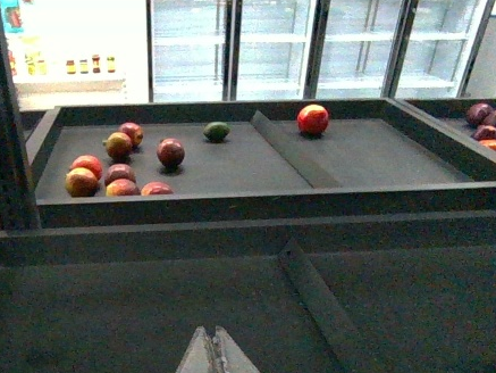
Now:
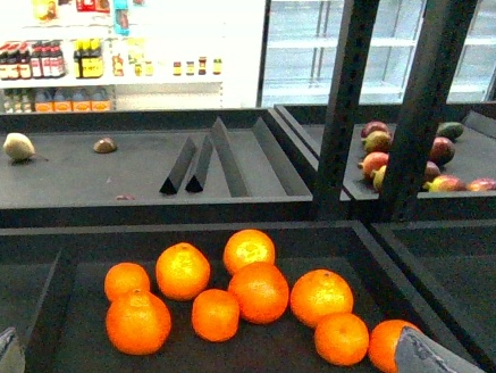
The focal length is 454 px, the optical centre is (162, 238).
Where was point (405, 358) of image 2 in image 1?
on the gripper
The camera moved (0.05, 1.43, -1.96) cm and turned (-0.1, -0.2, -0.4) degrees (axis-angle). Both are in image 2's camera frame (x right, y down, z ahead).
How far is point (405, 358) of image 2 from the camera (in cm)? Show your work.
Same point in image 1: it moves with the camera, so can't triangulate
Estimated depth ≈ 9.6 cm
